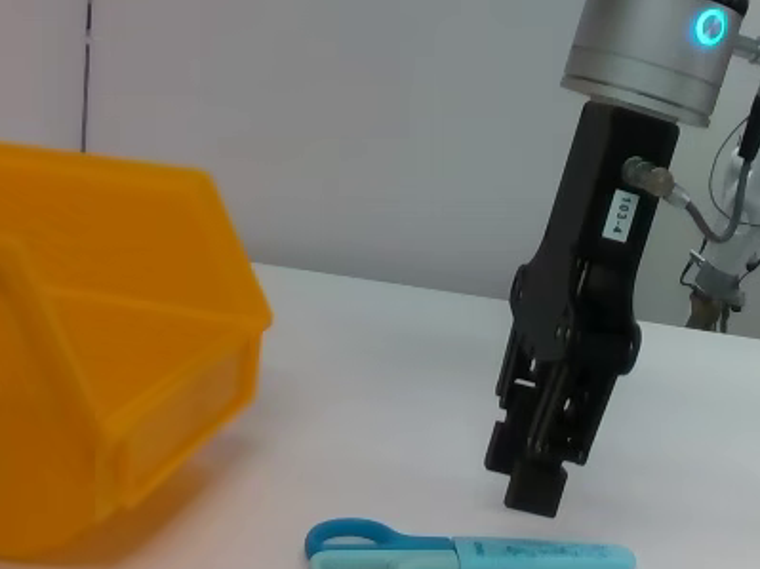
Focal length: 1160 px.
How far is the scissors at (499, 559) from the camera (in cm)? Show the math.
Actual span ≈ 12.3 cm
Endpoints: (309, 559), (635, 559)
Apparent span = 635 - 309 = 326 px
Distance from the camera = focal length * actual span / apparent span = 1160 * 12.3 / 326 = 43.8 cm
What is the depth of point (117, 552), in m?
0.419
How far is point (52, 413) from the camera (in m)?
0.377
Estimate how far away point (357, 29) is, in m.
0.797
